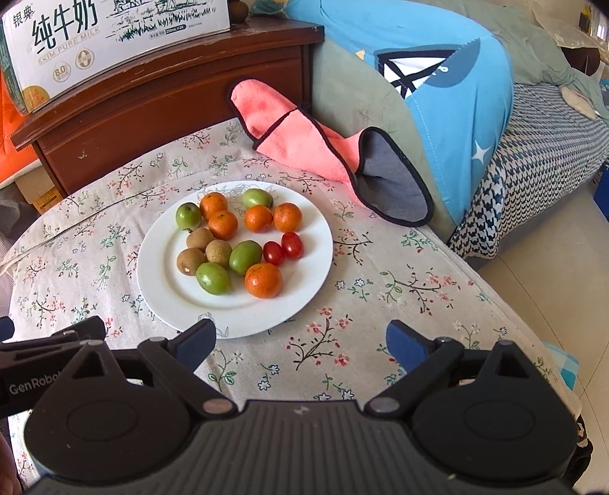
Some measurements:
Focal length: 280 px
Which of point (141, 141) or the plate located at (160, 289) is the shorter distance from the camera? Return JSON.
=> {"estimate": "plate located at (160, 289)"}
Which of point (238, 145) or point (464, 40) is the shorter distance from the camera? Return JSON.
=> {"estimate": "point (464, 40)"}
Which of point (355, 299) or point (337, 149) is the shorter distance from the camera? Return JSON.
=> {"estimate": "point (355, 299)"}
